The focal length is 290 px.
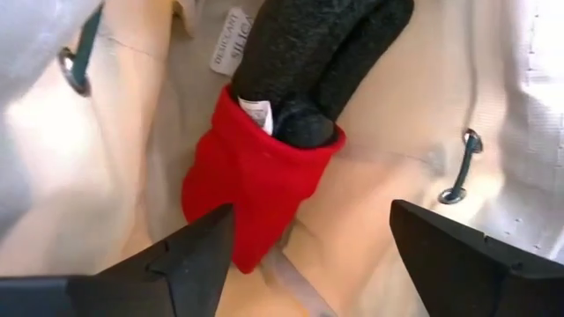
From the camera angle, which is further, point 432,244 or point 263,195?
point 263,195

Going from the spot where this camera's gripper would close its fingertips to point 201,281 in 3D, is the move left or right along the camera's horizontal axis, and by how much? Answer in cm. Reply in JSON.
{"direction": "left", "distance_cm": 3.2}

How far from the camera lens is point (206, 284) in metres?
0.078

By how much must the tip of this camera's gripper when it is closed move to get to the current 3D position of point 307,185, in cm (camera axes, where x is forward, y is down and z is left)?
(1.8, -0.8, 0.0)

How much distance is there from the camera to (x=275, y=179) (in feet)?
0.396

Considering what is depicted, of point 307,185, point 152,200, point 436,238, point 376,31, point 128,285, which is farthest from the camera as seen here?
point 152,200

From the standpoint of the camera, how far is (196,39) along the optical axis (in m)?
0.165

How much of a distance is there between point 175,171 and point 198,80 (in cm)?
5.7

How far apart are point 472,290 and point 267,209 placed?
82 mm

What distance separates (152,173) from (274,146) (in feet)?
0.319

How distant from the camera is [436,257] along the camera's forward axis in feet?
0.259

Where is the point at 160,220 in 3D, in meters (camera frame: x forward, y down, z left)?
(0.178, 0.037, 0.077)

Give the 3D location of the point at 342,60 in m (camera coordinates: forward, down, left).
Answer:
(0.113, -0.040, -0.023)

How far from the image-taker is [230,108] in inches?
4.52

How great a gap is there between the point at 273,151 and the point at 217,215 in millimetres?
35

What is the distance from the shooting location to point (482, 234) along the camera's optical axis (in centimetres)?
7.5

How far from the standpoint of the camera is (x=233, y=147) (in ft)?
0.391

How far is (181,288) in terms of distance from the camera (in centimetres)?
6.5

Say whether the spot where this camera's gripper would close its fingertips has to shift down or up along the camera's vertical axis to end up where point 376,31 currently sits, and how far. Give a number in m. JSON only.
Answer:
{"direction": "up", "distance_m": 0.068}

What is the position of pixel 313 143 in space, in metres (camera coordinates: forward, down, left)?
(0.117, -0.007, -0.012)

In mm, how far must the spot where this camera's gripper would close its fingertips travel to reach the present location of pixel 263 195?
24

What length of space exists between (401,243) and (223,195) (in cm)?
7.7

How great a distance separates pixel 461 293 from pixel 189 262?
0.067 metres

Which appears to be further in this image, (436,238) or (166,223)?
(166,223)

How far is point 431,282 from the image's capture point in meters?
0.082

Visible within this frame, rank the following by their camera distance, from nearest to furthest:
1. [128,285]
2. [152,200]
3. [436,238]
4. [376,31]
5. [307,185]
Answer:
[128,285] → [436,238] → [376,31] → [307,185] → [152,200]

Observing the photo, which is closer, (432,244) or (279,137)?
(432,244)
